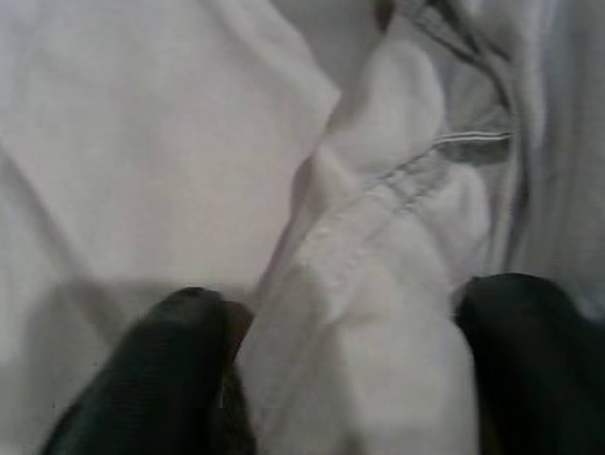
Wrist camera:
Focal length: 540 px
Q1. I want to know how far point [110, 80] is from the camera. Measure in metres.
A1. 0.125

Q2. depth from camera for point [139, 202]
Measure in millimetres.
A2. 107

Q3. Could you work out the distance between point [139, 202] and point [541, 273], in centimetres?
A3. 7.8

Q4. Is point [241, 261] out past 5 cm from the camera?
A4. yep

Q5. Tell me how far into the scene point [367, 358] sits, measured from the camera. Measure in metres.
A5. 0.075

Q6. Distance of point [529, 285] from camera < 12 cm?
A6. yep

